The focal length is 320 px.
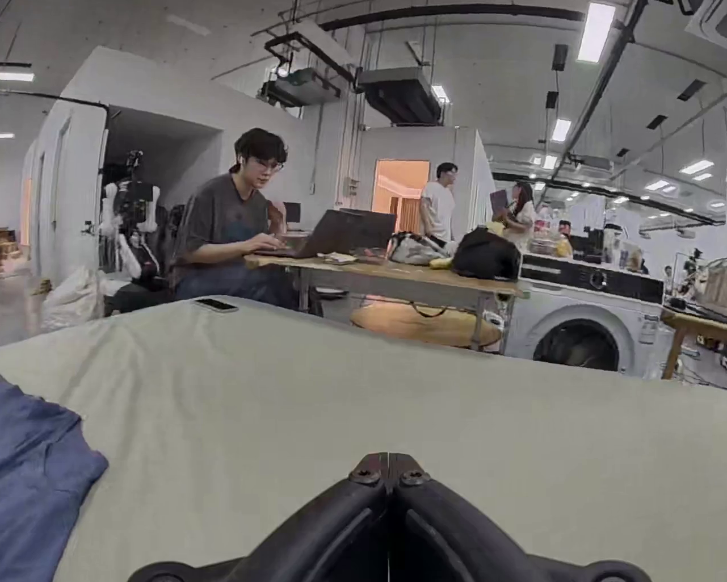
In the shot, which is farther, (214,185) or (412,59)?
(412,59)

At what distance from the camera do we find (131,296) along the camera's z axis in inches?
85.12

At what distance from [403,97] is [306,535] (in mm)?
5749

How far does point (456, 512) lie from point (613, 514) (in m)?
0.37

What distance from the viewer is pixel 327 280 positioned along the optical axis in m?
1.36

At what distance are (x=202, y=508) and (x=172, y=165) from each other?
5943 millimetres

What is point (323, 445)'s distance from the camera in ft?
1.26

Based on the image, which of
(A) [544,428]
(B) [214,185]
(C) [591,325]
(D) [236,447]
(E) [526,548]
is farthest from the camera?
(B) [214,185]

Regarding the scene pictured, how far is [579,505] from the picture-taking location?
0.853 ft

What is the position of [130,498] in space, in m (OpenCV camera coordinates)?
(-0.250, 0.207, 0.233)

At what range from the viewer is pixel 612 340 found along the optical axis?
0.93 metres

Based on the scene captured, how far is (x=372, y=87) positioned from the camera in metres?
4.67

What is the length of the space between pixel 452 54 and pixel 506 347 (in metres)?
6.96

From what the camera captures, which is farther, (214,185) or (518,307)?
(214,185)

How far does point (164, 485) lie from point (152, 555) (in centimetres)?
9.6

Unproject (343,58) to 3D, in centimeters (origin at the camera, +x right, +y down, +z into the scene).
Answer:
(-34.6, -340.0, 395.2)

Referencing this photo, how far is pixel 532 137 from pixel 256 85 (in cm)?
623.2

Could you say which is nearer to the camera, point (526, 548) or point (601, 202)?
point (526, 548)

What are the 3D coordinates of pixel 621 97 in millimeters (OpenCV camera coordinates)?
(5836, -4688, 5004)

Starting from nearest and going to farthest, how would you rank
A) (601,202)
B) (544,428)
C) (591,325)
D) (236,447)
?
1. (236,447)
2. (544,428)
3. (591,325)
4. (601,202)

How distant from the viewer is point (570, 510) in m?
0.26

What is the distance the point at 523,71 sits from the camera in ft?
18.31

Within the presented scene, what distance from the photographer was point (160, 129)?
3800mm
